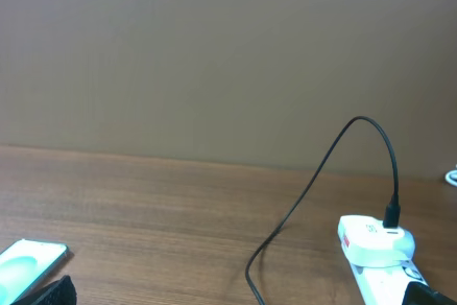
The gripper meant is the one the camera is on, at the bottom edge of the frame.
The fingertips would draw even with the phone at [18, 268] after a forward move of 20.8 cm.
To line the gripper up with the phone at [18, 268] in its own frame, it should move 23.5 cm left and 16.8 cm down.
